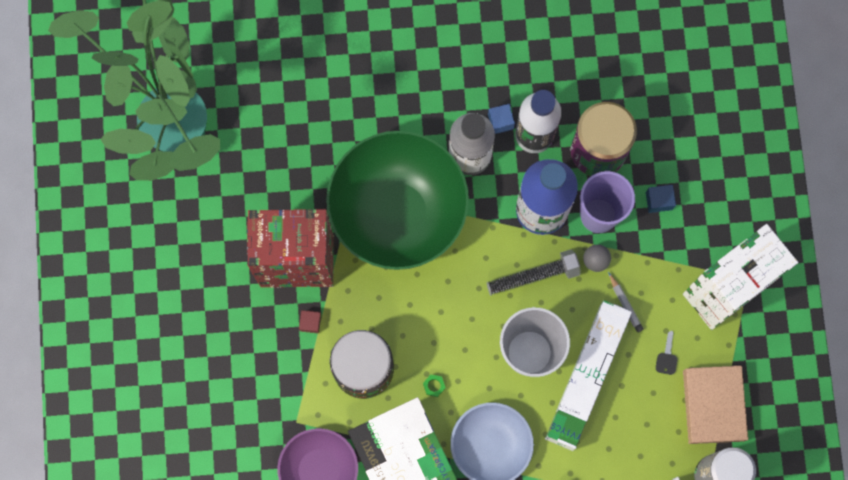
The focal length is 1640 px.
- distant one of the block @ [660, 198], the surface at [838, 417]: the surface at [838, 417]
- direct distance the bottle @ [472, 143]–the surface at [550, 130]: 0.10 m
- the block @ [660, 198]–the pencil @ [626, 304] distance: 0.14 m
- the pencil @ [626, 304] depth value: 2.11 m
- est. distance the surface at [594, 239] to the surface at [211, 209]: 0.50 m
- the bowl @ [397, 200] depth estimate: 2.14 m
- distance the surface at [412, 153] to the bowl @ [397, 200]: 0.07 m
